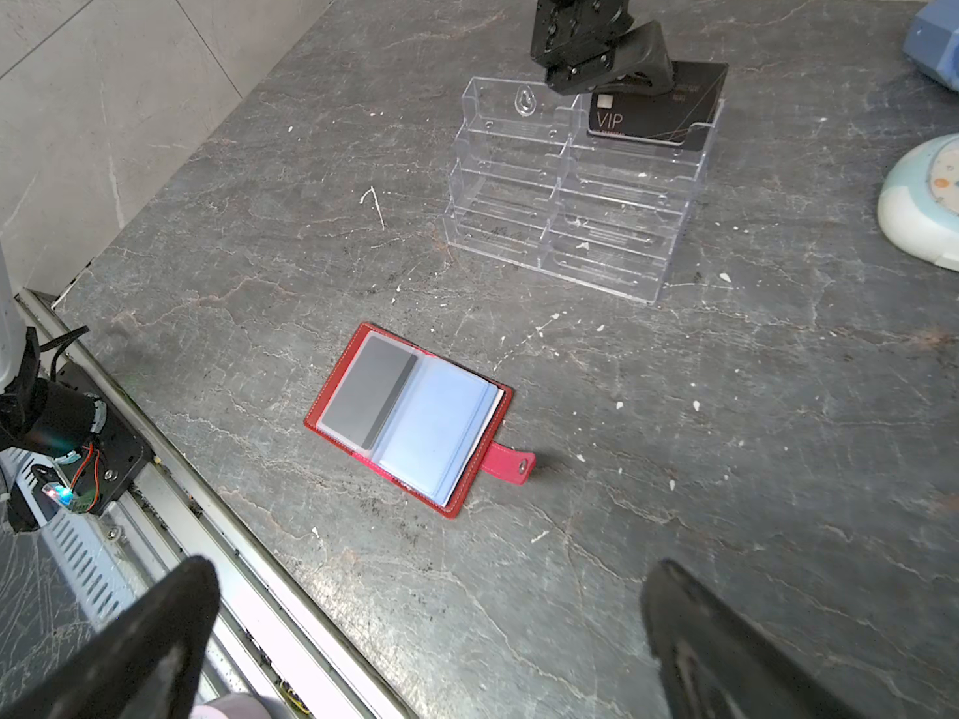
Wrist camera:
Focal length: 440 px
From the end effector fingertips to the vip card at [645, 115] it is 34.3 centimeters.
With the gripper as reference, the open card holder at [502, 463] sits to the right.
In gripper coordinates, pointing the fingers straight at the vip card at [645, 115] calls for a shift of 16.2 centimeters to the right and 7.3 centimeters up.
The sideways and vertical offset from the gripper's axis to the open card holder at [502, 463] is 5.5 centimeters to the right and 14.5 centimeters down.
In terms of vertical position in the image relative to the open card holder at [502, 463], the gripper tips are further down.
